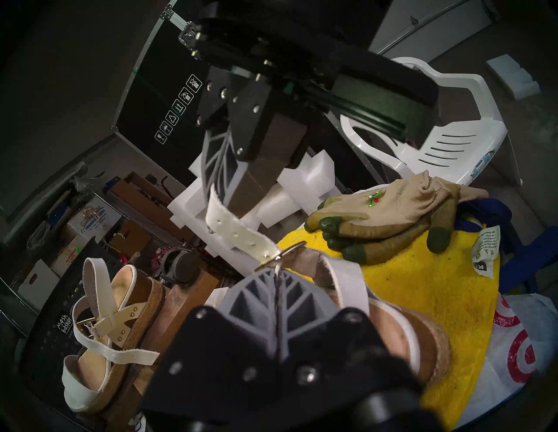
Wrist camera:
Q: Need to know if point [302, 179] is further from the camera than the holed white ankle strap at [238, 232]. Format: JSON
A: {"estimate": true}
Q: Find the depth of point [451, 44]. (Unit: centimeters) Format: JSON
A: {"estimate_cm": 196.1}
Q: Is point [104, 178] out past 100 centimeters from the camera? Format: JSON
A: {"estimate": true}
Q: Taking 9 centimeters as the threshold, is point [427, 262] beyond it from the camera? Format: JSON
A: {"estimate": true}
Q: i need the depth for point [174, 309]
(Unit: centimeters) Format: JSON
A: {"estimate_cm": 27.7}
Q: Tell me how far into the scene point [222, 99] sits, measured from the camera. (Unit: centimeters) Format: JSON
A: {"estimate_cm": 9.4}
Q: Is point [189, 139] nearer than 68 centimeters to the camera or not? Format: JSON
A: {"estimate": false}
